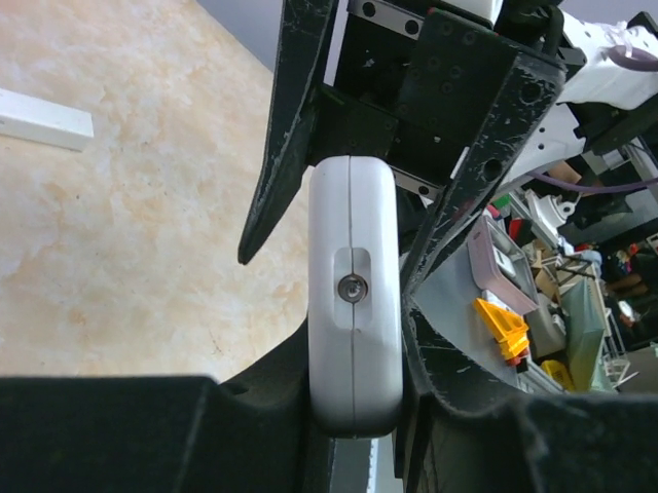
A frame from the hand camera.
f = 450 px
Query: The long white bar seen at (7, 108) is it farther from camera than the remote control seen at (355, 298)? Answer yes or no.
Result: yes
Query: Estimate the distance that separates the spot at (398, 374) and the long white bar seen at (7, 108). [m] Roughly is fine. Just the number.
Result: 0.42
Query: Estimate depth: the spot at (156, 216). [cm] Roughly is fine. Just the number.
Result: 45
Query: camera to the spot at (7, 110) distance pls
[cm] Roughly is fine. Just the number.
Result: 37
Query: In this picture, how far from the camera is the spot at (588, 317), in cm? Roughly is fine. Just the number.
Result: 240
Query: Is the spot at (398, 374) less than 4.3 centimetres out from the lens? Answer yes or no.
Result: no
